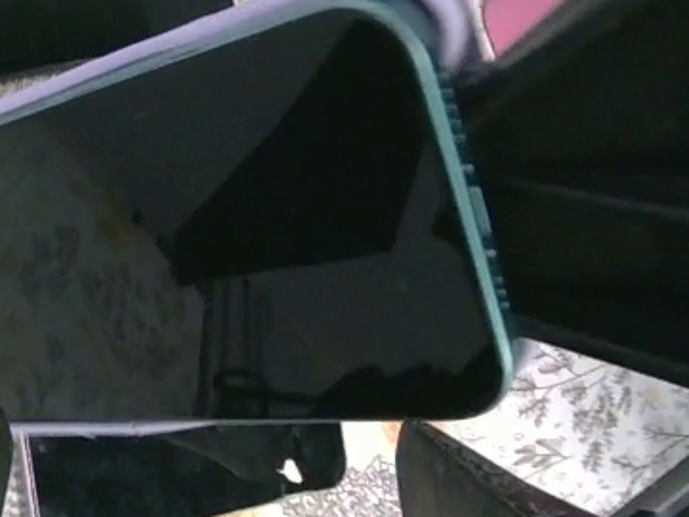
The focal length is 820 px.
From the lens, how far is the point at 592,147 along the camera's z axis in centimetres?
12.5

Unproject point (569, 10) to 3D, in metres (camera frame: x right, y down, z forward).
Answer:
(0.031, -0.034, 0.125)

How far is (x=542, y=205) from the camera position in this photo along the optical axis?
0.130 metres

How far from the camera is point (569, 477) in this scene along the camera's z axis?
1.508 ft

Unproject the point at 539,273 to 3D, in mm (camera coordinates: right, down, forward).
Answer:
(30, 3, 135)

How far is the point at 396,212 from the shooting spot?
0.414 ft

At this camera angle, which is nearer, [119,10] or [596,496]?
[119,10]

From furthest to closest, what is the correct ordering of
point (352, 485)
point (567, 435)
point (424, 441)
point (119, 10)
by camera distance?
point (567, 435)
point (352, 485)
point (119, 10)
point (424, 441)

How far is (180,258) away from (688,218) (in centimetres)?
7.8

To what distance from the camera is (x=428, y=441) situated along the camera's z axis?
134mm

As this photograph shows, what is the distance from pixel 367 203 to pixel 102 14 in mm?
261

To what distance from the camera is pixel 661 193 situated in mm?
122

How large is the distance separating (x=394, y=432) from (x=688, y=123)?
0.301m

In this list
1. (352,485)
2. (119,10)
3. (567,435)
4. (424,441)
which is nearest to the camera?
(424,441)

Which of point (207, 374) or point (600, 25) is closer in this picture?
point (600, 25)

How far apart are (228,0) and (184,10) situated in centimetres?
2.3

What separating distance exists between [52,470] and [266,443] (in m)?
0.095

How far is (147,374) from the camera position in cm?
15.8

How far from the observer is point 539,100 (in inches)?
4.88

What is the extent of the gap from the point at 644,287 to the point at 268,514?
10.32 inches

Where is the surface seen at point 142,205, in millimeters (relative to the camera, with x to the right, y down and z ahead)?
(-36, -9, 142)

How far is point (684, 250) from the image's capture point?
0.406 feet
